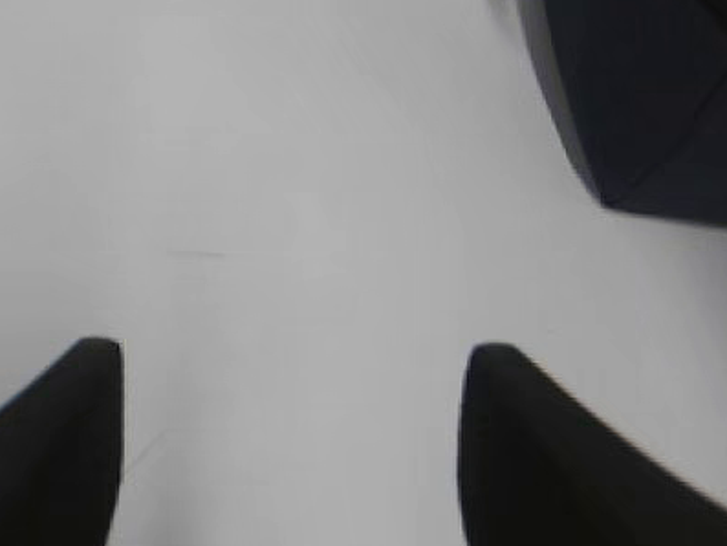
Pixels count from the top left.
### What's the as-the-crow-flies distance from the point near (724,39) to pixel (367,167)? Measure in mm.
181 millimeters

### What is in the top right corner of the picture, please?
A dark, angular object with a greyish edge

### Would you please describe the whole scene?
The view shows a plain, light grey surface with a few faint marks on it. Two black gripper fingers reach in from the bottom, and a dark, angular object is partly visible at the upper right. The image is rather blurry.

### Estimate the distance between the camera and pixel (367,167). Measure in mm.
485 millimeters

### Distance of the point near (724,39) from camera < 900 millimeters?
yes

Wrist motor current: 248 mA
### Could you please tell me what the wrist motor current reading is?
The wrist motor current is 248 mA.

### Say which is more distant from the camera: pixel (229,442) or pixel (321,239).
pixel (321,239)

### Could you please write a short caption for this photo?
A robot's wrist camera looks over a mostly empty pale surface.

